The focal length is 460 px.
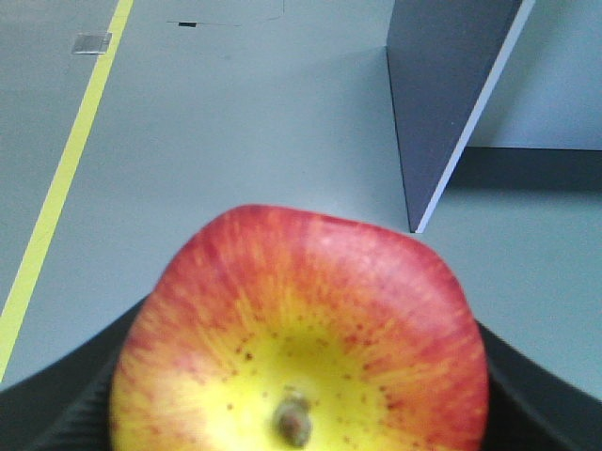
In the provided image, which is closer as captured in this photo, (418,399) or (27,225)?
(418,399)

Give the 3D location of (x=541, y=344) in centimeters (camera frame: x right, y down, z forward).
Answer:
(56.8, 31.5, 109.8)

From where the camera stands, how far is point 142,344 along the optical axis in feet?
0.273

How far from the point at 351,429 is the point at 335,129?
140.3cm

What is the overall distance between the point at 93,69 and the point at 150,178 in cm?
52.8

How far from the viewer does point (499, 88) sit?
1.217m

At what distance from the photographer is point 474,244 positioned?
1.239m

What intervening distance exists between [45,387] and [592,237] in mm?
1446

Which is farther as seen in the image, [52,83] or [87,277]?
[52,83]

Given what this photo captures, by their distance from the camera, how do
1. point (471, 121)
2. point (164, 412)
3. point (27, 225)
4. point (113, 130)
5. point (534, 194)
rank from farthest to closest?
point (113, 130)
point (534, 194)
point (27, 225)
point (471, 121)
point (164, 412)

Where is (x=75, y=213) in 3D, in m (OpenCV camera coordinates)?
(-0.608, 0.008, 1.266)

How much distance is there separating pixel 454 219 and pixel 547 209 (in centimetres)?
26.9

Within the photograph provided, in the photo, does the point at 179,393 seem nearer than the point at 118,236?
Yes

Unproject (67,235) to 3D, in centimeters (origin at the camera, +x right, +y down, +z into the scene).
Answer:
(-61.2, 6.5, 122.9)

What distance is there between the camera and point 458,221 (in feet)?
4.191

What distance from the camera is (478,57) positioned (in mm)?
840

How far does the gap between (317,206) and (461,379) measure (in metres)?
1.201

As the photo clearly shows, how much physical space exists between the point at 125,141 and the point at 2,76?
1.773 ft

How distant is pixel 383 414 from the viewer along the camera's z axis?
0.266 ft

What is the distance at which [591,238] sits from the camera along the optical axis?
1260mm

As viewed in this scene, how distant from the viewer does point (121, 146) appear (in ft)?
4.574

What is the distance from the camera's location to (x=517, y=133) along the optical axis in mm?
1381

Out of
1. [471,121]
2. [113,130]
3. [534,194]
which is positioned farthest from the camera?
[113,130]
